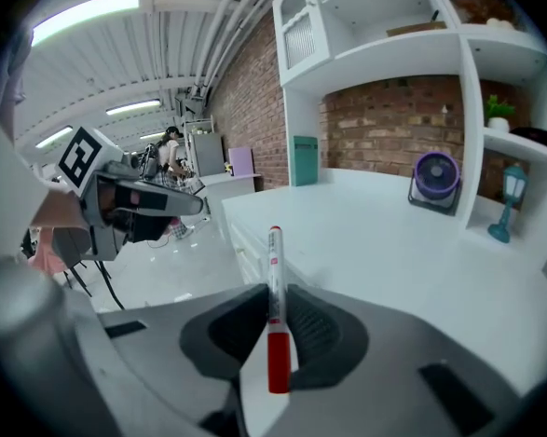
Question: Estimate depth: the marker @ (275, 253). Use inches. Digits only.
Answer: 5.0

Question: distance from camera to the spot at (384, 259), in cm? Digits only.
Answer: 18.2

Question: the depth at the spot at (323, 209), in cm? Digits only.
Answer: 39.6

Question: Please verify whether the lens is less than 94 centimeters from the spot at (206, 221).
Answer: No.

